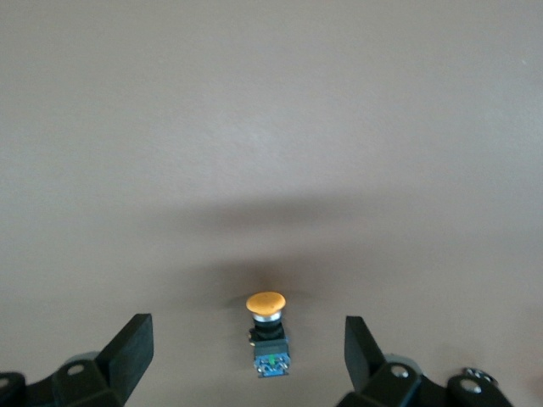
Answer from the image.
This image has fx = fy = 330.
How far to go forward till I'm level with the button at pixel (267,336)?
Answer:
Approx. 153 mm.
